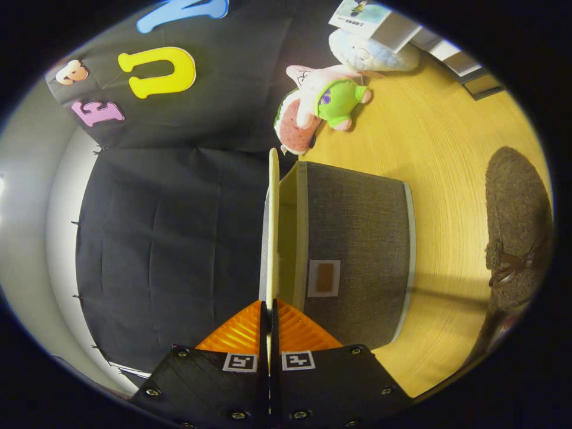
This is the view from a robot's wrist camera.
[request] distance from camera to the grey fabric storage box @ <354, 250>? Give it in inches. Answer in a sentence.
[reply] The distance between the lens and the grey fabric storage box @ <354, 250> is 7.2in.
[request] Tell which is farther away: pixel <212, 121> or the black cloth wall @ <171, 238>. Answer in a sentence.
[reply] Depth comparison of pixel <212, 121> and the black cloth wall @ <171, 238>: the farther is the black cloth wall @ <171, 238>.
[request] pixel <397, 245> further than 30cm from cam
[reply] nope
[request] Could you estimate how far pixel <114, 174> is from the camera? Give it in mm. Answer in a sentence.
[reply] Pixel <114, 174> sits 864mm from the camera.
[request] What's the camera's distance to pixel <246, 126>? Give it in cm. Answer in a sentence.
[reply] From where the picture was taken, pixel <246, 126> is about 78.5cm away.
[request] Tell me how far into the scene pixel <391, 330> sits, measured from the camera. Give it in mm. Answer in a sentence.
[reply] In camera coordinates, pixel <391, 330> has a depth of 183mm.
